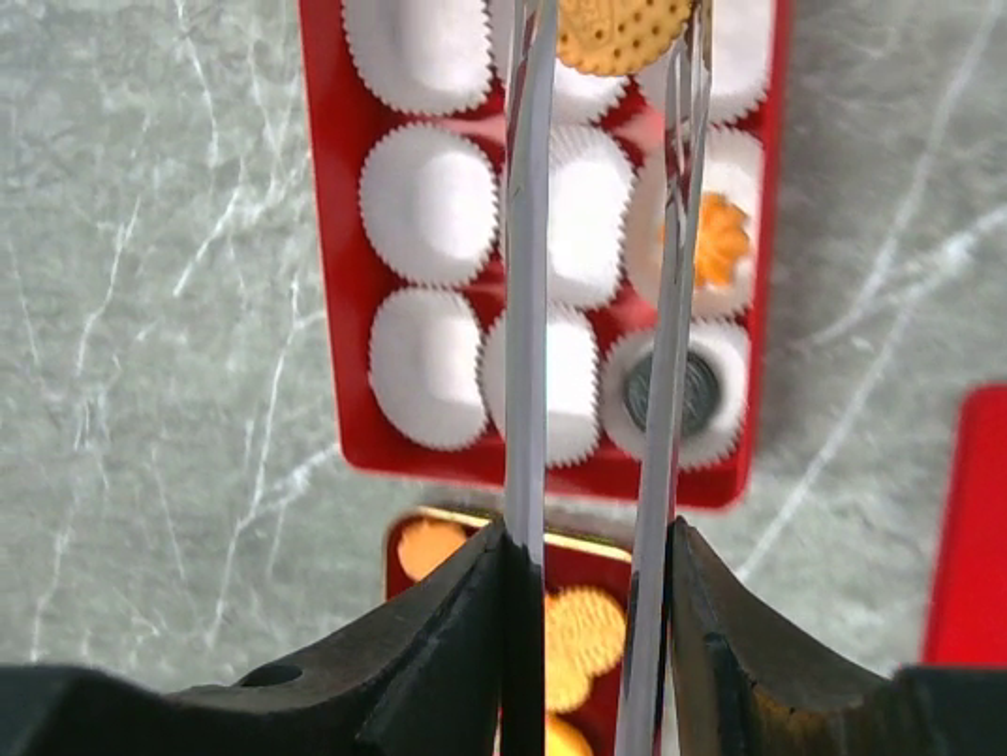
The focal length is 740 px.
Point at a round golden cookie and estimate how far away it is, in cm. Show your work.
Position in the image: (587, 619)
Edge pixels: (585, 587), (585, 672)
Size in the image = 672 − 587 = 85 px
Real size ≈ 4.8 cm
Depth = focal length × real size / size in the image = 740 × 4.8 / 85 = 41.8 cm
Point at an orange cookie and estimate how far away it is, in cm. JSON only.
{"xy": [427, 544], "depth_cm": 41.7}
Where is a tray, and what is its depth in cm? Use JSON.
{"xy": [348, 121], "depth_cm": 33.7}
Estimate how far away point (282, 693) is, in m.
0.066
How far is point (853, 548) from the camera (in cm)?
37.5
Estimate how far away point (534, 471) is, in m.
0.125
